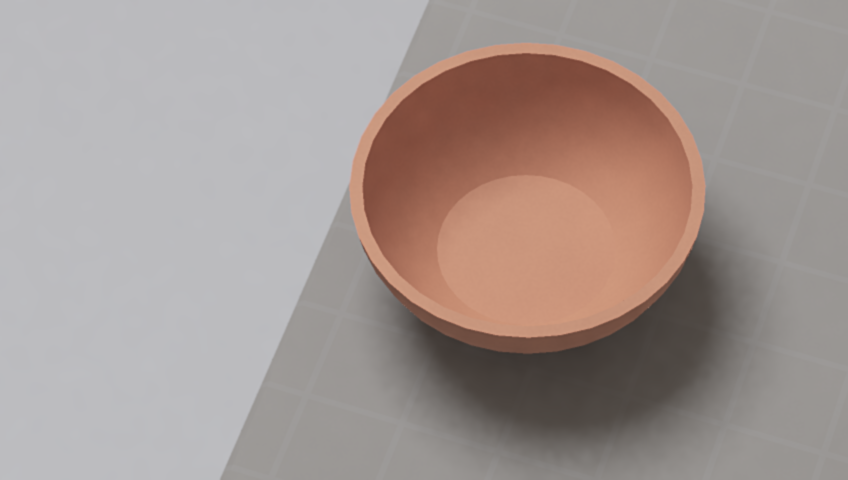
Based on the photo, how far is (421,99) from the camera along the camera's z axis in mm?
831

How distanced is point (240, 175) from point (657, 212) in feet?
3.712

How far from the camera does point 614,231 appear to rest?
0.836 m

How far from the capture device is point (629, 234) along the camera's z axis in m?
0.833

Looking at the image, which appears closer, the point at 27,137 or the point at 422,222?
the point at 422,222

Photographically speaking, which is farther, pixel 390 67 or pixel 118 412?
pixel 390 67

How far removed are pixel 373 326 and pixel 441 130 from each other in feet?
0.168

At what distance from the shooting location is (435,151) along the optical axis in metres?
0.840

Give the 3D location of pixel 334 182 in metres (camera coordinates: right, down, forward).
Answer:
(-0.050, -0.032, 1.945)

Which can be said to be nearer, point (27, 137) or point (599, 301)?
point (599, 301)

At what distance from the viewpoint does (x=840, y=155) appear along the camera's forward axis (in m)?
0.852

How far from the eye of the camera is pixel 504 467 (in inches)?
31.72

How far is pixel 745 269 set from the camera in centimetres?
83.5

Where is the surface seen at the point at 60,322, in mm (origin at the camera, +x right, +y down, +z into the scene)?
(-198, 45, 1897)

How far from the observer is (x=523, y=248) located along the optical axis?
83.4 centimetres

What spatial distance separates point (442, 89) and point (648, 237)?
6.1 centimetres

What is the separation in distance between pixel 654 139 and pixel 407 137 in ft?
0.194
